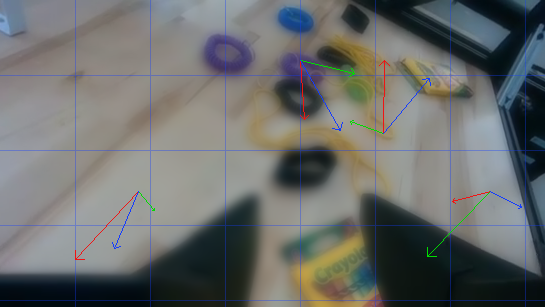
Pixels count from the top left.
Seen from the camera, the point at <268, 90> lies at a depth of 13.0 inches.
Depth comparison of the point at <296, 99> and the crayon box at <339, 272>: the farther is the point at <296, 99>.
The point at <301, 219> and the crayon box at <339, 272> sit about 1.9 inches from each other.
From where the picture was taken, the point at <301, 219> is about 9.7 inches away.
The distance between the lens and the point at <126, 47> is 12.2 inches.
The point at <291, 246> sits 8.9 inches from the camera.
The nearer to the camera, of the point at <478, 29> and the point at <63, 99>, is the point at <63, 99>.
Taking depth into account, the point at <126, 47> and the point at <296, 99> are 6.8 inches apart.
